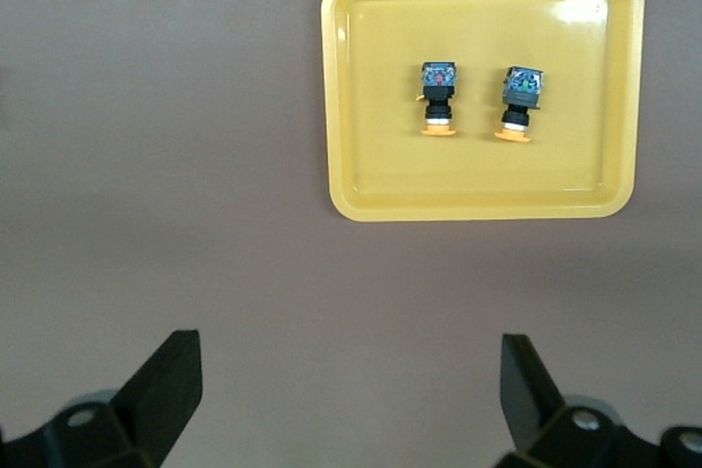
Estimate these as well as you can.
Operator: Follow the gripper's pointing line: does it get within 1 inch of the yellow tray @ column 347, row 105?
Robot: No
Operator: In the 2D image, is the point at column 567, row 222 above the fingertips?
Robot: Yes
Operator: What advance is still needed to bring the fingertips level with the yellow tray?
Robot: 16.3 inches
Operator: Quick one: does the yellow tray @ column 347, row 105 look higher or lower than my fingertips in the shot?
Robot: Higher
